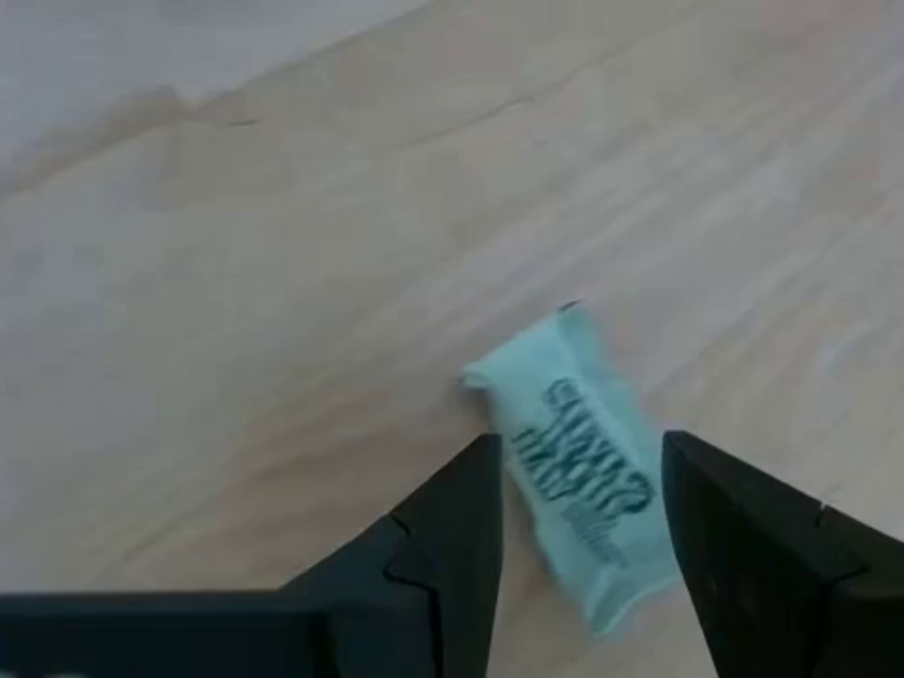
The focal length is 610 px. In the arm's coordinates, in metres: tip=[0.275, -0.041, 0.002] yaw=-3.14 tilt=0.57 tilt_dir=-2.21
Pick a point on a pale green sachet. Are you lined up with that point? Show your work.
Pale green sachet: pixel (573, 469)
Where the gripper would land: (552, 447)
Gap right in the image ~ 0.005 m
Gap up in the image ~ -0.005 m
Image right, in the arm's axes = (cos(yaw), sin(yaw)) = (cos(-3.14), sin(-3.14)) = (-1.000, -0.002)
Image up, in the arm's axes = (-sin(yaw), cos(yaw)) = (0.002, -1.000)
Move = gap right * image right + gap up * image up = 0.005 * (-1.000, -0.002) + (-0.005) * (0.002, -1.000) = (-0.005, 0.005) m
New position = tip + move = (0.275, -0.041) + (-0.005, 0.005) = (0.270, -0.036) m
Length of the move = sqrt((-0.005)**2 + 0.005**2) = 0.007 m
Lined up (within 0.02 m)? 0.007 < 0.02, so yes
